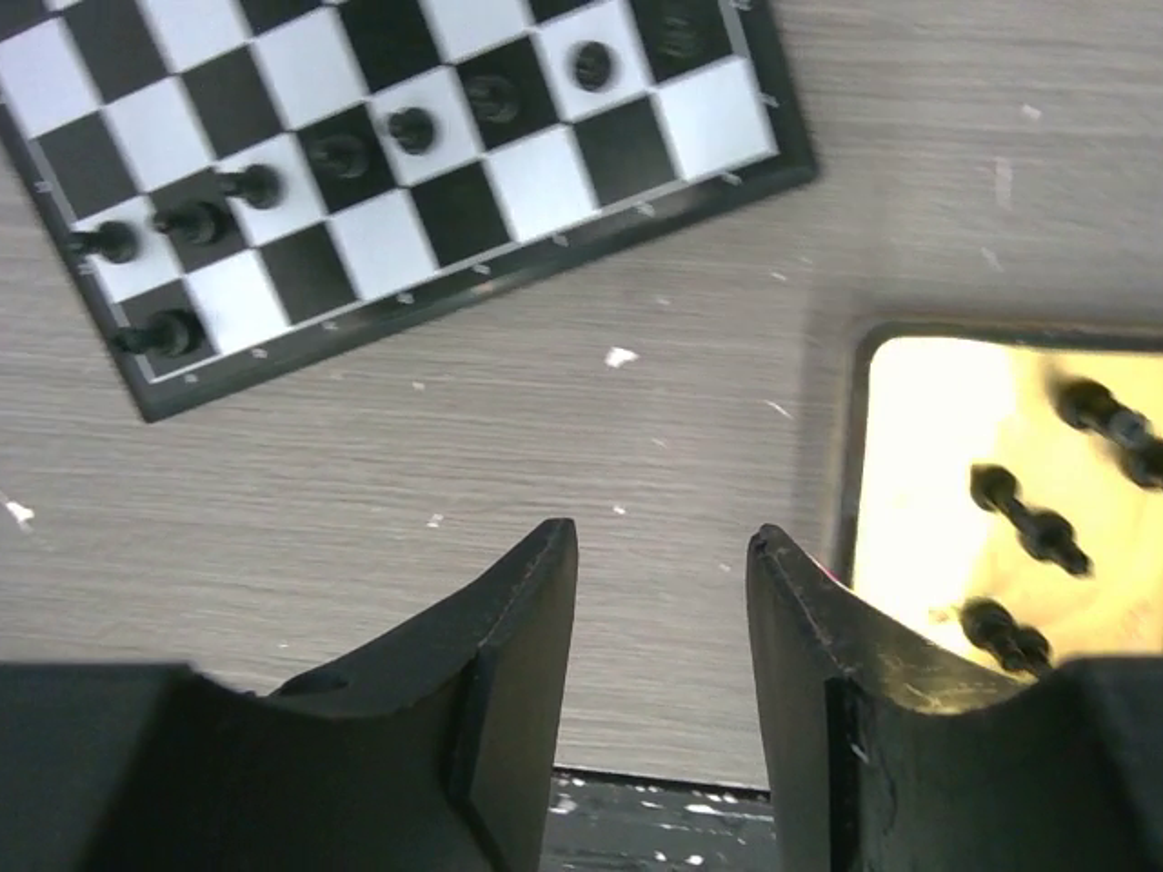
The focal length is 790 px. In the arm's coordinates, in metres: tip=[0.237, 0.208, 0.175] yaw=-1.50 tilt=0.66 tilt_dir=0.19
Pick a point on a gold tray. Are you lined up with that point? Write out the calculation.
Gold tray: at (929, 436)
Spot straight below the gripper: (701, 399)
Error right in the image ≈ 0.088 m
Error up in the image ≈ -0.013 m
Image right, in the arm's axes = (cos(yaw), sin(yaw)) = (cos(-1.50), sin(-1.50)) = (0.071, -0.997)
Image up, in the arm's axes = (-sin(yaw), cos(yaw)) = (0.997, 0.071)
Move = error right × image right + error up × image up = 0.088 × (0.071, -0.997) + (-0.013) × (0.997, 0.071) = (-0.007, -0.089) m
Target = tip + move = (0.237, 0.208) + (-0.007, -0.089) = (0.230, 0.119) m
Length of the move = √((-0.007)² + (-0.089)²) = 0.089 m
Lined up (within 0.02 m)? 0.089 ≥ 0.02, so no
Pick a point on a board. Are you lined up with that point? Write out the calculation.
Board: at (384, 164)
Spot straight below the gripper: (701, 399)
Error right in the image ≈ -0.112 m
Error up in the image ≈ 0.086 m
Image right, in the arm's axes = (cos(yaw), sin(yaw)) = (cos(-1.50), sin(-1.50)) = (0.071, -0.997)
Image up, in the arm's axes = (-sin(yaw), cos(yaw)) = (0.997, 0.071)
Move = error right × image right + error up × image up = -0.112 × (0.071, -0.997) + 0.086 × (0.997, 0.071) = (0.078, 0.118) m
Target = tip + move = (0.237, 0.208) + (0.078, 0.118) = (0.315, 0.326) m
Length of the move = √(0.078² + 0.118²) = 0.141 m
Lined up (within 0.02 m)? 0.141 ≥ 0.02, so no
